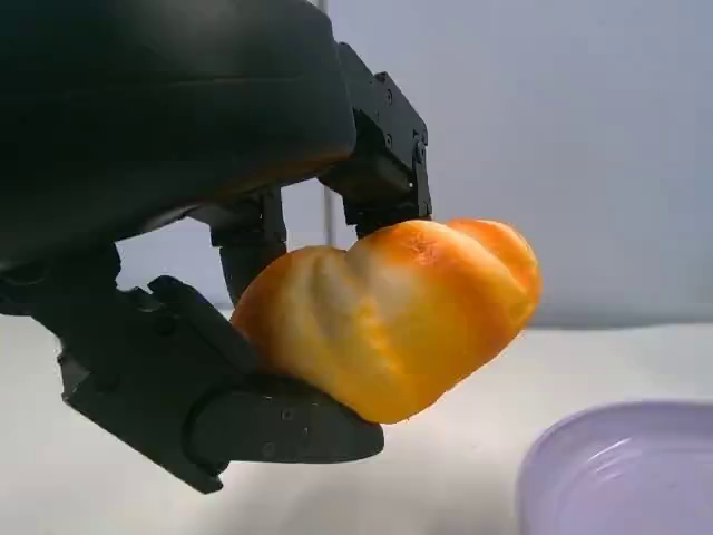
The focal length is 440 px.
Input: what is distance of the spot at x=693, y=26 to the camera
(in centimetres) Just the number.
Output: 33.8
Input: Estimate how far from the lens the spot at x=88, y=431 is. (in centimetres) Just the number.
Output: 27.4
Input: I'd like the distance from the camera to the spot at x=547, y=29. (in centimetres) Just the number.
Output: 35.0
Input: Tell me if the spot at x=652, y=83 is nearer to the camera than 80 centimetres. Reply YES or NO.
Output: YES
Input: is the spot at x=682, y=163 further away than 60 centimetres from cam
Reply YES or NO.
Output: NO
